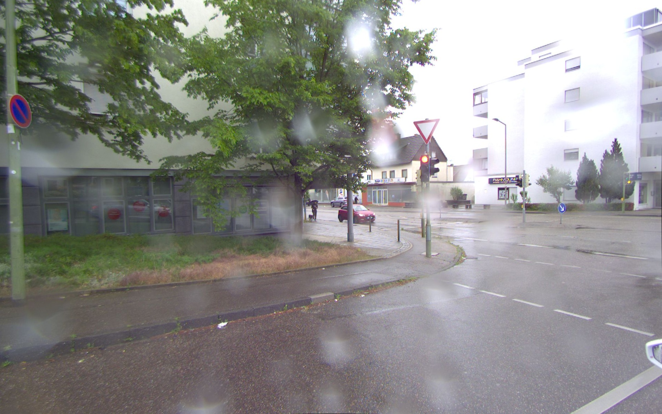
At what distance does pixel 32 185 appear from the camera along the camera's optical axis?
363 inches

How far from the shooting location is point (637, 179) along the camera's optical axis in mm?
30649

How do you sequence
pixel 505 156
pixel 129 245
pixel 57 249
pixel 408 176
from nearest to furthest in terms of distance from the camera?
pixel 57 249 → pixel 129 245 → pixel 505 156 → pixel 408 176

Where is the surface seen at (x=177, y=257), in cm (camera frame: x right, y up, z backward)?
(-312, -92, -679)

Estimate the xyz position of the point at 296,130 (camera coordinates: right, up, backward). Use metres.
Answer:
(-0.89, 1.83, -8.16)

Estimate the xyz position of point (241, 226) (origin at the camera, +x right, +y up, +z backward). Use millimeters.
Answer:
(-3451, -612, -12768)

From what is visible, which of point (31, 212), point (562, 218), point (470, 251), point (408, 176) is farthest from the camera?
point (408, 176)

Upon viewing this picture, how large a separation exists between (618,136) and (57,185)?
38.8 metres

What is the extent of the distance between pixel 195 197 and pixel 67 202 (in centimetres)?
533

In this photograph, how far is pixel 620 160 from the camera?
2814cm

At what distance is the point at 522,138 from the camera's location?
36461mm

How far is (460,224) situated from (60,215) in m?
19.7

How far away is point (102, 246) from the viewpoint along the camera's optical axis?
8.08 meters

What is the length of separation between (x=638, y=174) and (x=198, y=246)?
37171 mm

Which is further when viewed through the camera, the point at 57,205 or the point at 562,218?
the point at 562,218

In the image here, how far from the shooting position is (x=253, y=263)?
7259 mm

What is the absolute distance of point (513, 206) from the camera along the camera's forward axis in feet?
109

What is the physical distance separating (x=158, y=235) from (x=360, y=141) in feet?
21.1

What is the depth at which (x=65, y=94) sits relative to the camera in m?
5.72

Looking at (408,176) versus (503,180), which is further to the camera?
(408,176)

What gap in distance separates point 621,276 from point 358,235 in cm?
1021

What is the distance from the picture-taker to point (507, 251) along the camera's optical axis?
12006 mm
